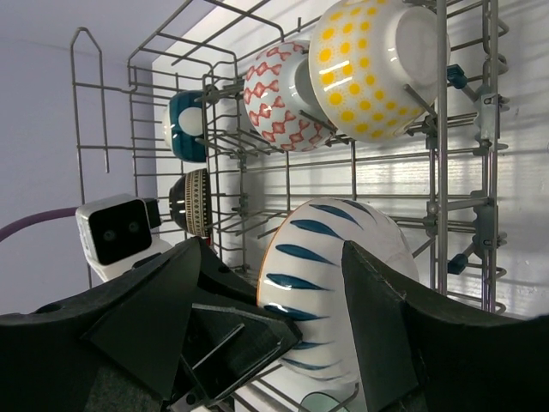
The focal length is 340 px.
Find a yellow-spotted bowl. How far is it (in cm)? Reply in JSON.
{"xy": [372, 46], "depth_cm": 22.8}
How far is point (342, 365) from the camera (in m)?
0.167
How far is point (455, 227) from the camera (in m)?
0.296
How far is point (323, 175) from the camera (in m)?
0.435
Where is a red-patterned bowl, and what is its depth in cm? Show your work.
Location: (279, 92)
Opposite edges: (269, 48), (297, 150)
Size in the image = sqrt((297 - 269)^2 + (150 - 48)^2) = 106 px
True size: about 10.0 cm
Depth = focal length * true size / size in the image = 340 * 10.0 / 106 = 32.1 cm
